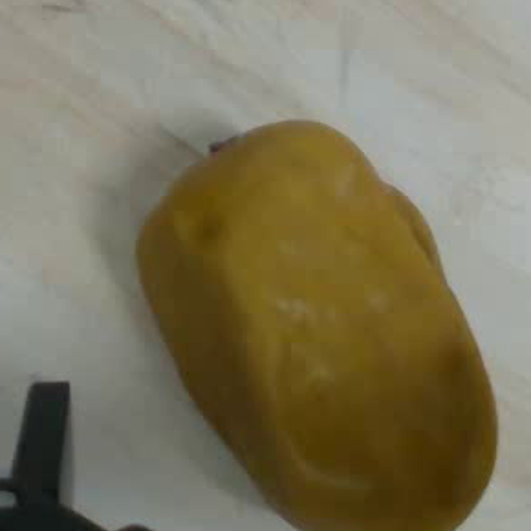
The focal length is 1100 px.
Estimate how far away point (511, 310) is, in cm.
28.1
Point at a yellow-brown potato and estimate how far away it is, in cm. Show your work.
Position in the image: (323, 330)
Edge pixels: (197, 404), (451, 287)
Span in pixels = √((451 − 197)² + (404 − 287)²) = 280 px
Physical span ≈ 5.7 cm
Depth = focal length × physical span / span in pixels = 1100 × 5.7 / 280 = 22.4 cm
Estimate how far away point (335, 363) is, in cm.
21.0
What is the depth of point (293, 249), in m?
0.211
